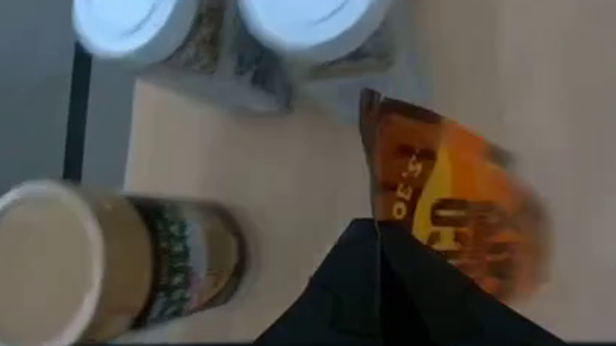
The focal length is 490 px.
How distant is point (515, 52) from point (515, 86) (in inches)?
1.03

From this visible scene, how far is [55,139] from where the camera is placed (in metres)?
1.433

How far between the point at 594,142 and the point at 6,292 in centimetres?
33.8

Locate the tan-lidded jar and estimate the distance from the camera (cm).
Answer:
(44,262), 16.3 cm

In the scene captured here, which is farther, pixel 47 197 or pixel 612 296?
pixel 612 296

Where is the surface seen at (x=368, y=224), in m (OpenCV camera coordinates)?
(0.013, 0.011, 0.104)

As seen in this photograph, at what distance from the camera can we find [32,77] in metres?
1.500

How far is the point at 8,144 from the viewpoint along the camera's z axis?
1500mm

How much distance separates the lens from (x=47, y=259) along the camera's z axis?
162mm

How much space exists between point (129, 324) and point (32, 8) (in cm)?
167.1

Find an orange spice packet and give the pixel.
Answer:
(460, 209)

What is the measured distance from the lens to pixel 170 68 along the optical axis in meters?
0.178

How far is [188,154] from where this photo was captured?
0.270m

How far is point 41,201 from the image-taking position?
165 mm

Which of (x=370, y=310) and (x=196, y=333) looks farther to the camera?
(x=196, y=333)

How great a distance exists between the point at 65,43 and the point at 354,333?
162.2 centimetres

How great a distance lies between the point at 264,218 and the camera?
24.9cm

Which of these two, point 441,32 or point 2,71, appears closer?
point 441,32

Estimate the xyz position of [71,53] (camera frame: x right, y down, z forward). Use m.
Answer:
(-0.680, -0.346, 1.449)
